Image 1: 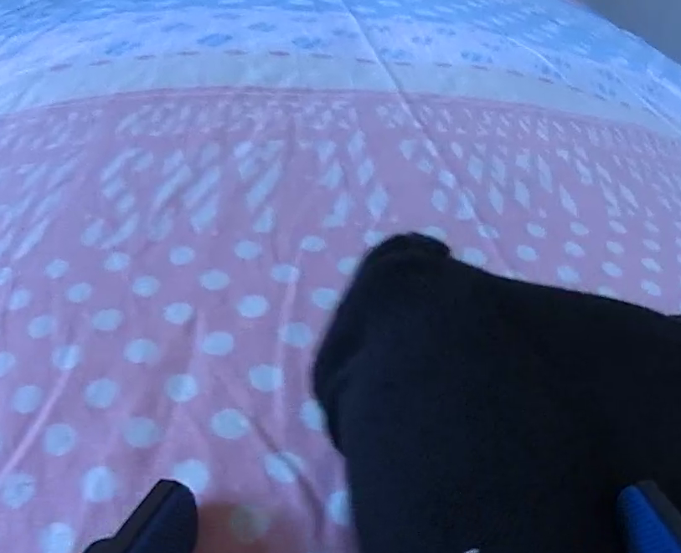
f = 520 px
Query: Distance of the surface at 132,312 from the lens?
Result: about 159 mm
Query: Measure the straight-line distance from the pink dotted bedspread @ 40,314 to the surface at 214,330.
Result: about 64 mm
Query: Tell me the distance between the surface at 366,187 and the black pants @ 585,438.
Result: about 154 mm
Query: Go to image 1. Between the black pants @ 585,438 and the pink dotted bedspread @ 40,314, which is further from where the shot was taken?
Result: the pink dotted bedspread
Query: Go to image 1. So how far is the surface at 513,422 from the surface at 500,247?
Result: about 118 mm
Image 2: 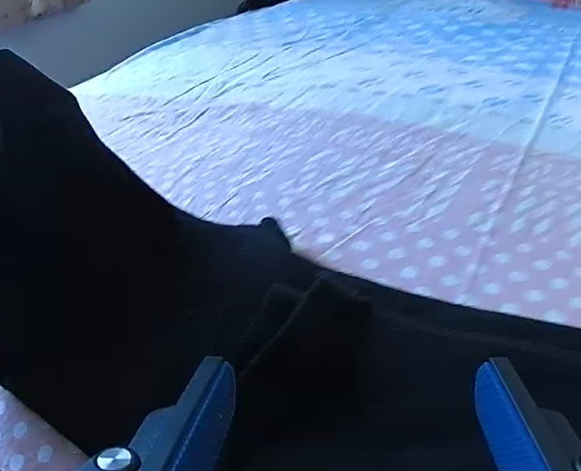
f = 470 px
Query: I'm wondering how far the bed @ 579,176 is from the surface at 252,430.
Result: about 322 mm
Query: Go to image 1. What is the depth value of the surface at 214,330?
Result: about 157 mm
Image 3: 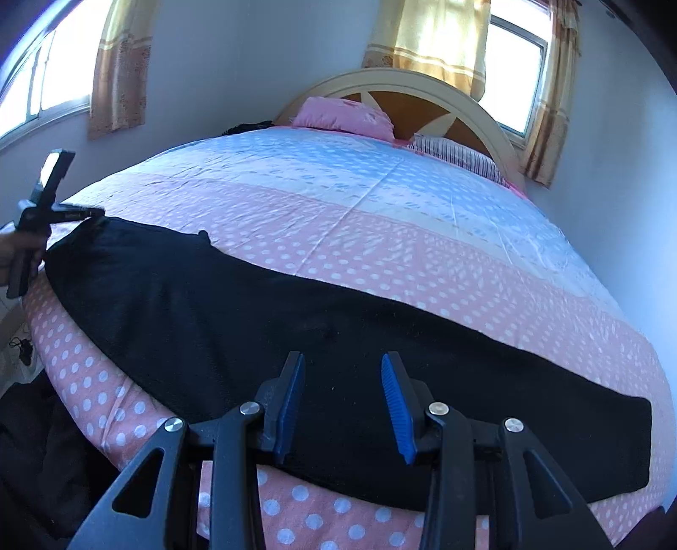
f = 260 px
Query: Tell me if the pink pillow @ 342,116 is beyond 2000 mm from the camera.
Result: no
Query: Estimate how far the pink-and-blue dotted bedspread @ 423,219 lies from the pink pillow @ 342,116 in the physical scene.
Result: about 1141 mm
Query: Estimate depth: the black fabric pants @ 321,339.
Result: about 185 mm
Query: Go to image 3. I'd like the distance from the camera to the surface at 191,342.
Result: about 165 mm
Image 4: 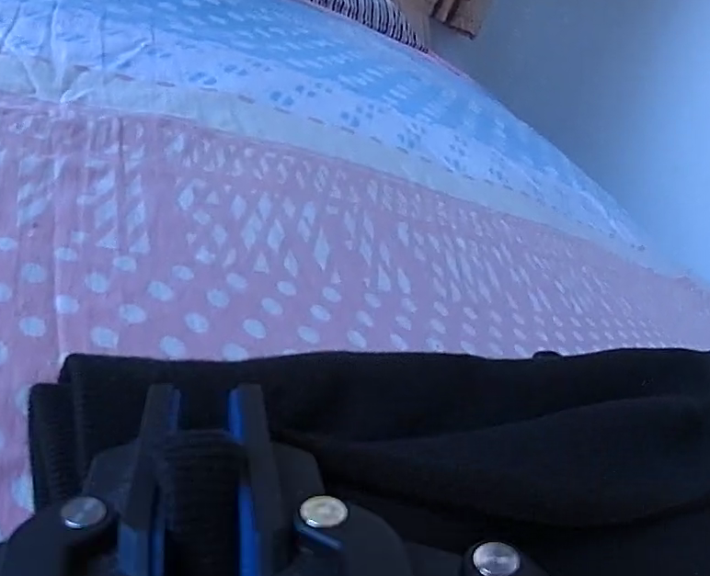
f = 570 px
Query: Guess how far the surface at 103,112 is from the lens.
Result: about 297 mm
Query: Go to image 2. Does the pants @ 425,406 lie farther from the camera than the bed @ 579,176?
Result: no
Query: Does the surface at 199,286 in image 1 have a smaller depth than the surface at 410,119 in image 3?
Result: yes
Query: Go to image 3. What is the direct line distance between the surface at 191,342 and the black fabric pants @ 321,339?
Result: about 97 mm
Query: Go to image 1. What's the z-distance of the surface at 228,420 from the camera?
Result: about 133 mm
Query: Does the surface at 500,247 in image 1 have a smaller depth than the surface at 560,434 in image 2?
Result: no
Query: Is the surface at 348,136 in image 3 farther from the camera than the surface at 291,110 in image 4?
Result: yes
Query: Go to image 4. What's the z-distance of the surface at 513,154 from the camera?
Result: about 830 mm
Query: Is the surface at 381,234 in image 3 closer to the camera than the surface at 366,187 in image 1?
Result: no
